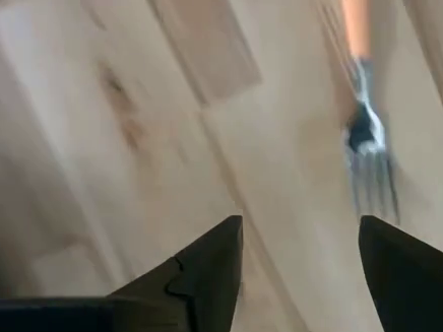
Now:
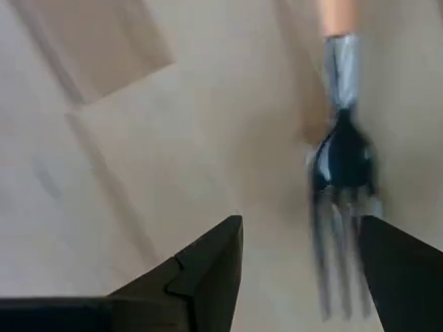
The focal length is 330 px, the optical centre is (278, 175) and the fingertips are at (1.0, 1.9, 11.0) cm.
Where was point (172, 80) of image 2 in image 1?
[261, 93]
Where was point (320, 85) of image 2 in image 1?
[350, 93]
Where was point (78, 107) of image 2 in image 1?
[203, 106]
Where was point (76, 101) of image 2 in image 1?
[202, 101]
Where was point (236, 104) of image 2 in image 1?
[299, 106]
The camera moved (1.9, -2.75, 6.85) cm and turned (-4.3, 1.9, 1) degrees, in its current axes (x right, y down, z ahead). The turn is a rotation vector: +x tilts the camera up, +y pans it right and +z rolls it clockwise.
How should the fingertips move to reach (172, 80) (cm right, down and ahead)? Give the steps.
Match in image 1: (261, 93)
Lens distortion: small
Corrected for the turn = (261, 93) rotated by (4.3, -1.9, -1) degrees = (248, 66)
Shift in x = 248 - 172 = 76 px
Pixels from centre = 248 - 278 = -30 px
Depth = (focal length * move right - pixels from centre * move ahead) / shift = (330 * 1.9 - (-30) * 6.85) / 76 = (627 - (-205.5)) / 76 = 832.5 / 76 = 11.0 cm
Right of the camera = (x - centre x) * depth / focal length = (172 - 278) * 11.0 / 330 = -3.5 cm
Down from the camera = (y - centre y) * depth / focal length = (80 - 175) * 11.0 / 330 = -3.2 cm
Offset = (right, down, depth) - fingertips = (-3.5, -3.2, 11.0) - (1.0, 1.9, 11.0) = (-4.5, -5.1, 0.0) cm
Between the fingers? no
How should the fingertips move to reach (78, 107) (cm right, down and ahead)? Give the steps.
Match in image 1: (203, 106)
Lens distortion: small
Corrected for the turn = (203, 106) rotated by (4.3, -1.9, -1) degrees = (188, 80)
Shift in x = 188 - 78 = 110 px
Pixels from centre = 188 - 278 = -90 px
Depth = (focal length * move right - pixels from centre * move ahead) / shift = (330 * 1.9 - (-90) * 6.85) / 110 = (627 - (-616.5)) / 110 = 1243.5 / 110 = 11.3 cm
Right of the camera = (x - centre x) * depth / focal length = (78 - 278) * 11.3 / 330 = -6.8 cm
Down from the camera = (y - centre y) * depth / focal length = (107 - 175) * 11.3 / 330 = -2.3 cm
Offset = (right, down, depth) - fingertips = (-6.8, -2.3, 11.3) - (1.0, 1.9, 11.0) = (-7.8, -4.2, 0.3) cm
Between the fingers? no
